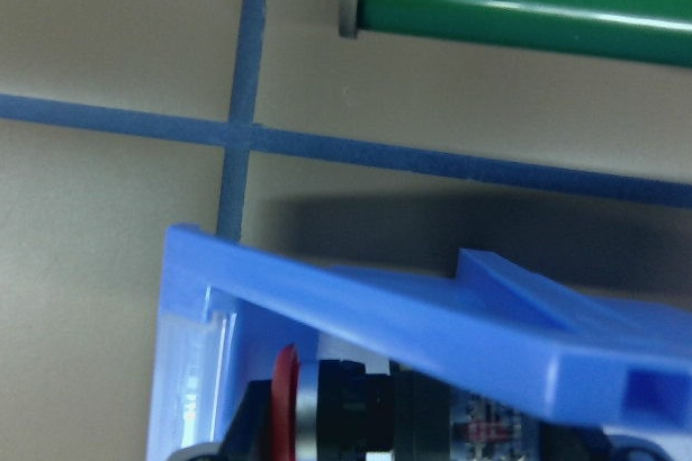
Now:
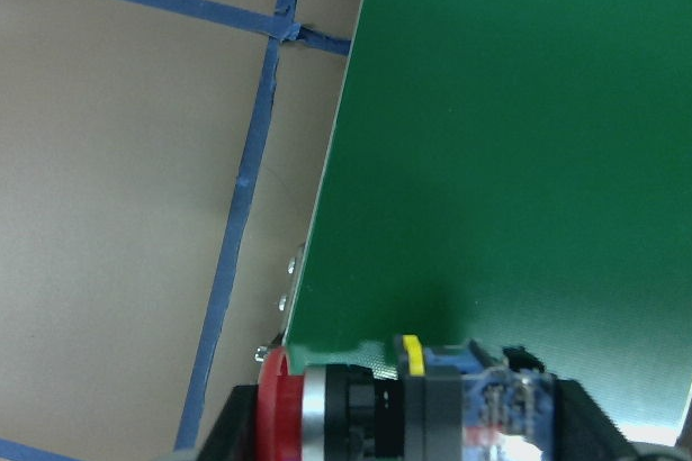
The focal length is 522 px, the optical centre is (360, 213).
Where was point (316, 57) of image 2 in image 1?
out of view
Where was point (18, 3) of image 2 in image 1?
out of view
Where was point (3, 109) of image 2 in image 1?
out of view
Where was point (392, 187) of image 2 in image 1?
out of view
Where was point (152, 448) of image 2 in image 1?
[206, 80]
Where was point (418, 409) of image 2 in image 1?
moved
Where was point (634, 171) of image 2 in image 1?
out of view
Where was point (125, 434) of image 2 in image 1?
[169, 67]
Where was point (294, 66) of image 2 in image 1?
out of view
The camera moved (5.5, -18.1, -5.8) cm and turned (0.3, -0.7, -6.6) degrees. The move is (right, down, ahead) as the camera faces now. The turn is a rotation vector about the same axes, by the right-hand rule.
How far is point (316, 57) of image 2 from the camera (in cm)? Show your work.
Match in image 1: out of view, so can't triangulate
Estimated depth ≈ 26.2 cm
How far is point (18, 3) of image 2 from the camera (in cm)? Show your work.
Match in image 1: out of view, so can't triangulate
Estimated depth ≈ 26.4 cm
